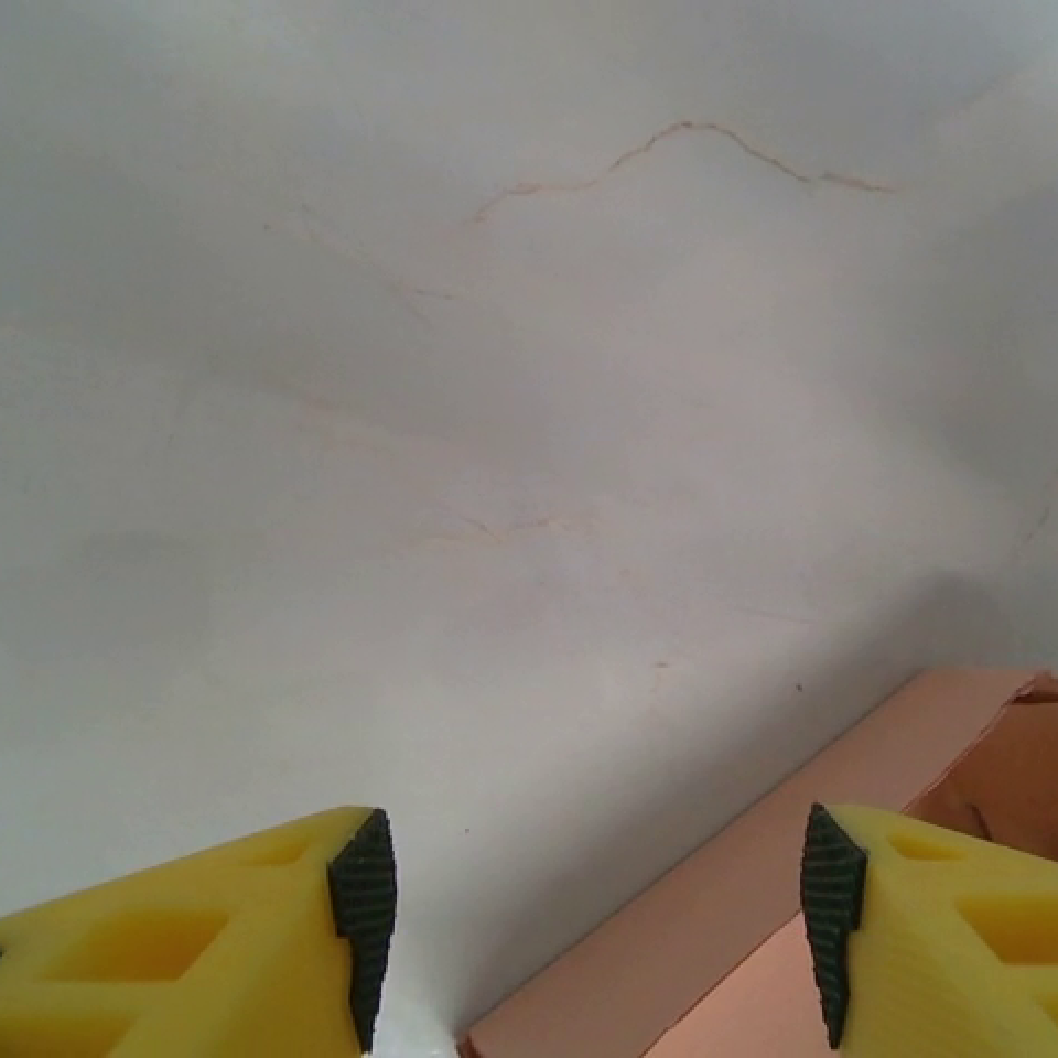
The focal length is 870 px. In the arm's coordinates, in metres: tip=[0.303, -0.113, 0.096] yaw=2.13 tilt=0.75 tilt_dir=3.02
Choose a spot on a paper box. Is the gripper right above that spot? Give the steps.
Paper box: at (699, 970)
Going straight down, the gripper lands at: (385, 755)
Offset right in the picture ~ 0.049 m
Offset up in the picture ~ -0.039 m
Picture right, in the arm's axes = (cos(yaw), sin(yaw)) = (cos(2.13), sin(2.13)) = (-0.531, 0.848)
Picture up, in the arm's axes = (-sin(yaw), cos(yaw)) = (-0.848, -0.531)
Move = offset right * picture right + offset up * picture up = 0.049 * (-0.531, 0.848) + (-0.039) * (-0.848, -0.531) = (0.007, 0.062) m
Goal = tip + move = (0.303, -0.113) + (0.007, 0.062) = (0.310, -0.051) m
Length of the move = sqrt(0.007**2 + 0.062**2) = 0.062 m
Lined up (within 0.02 m)? 0.062 >= 0.02, so no
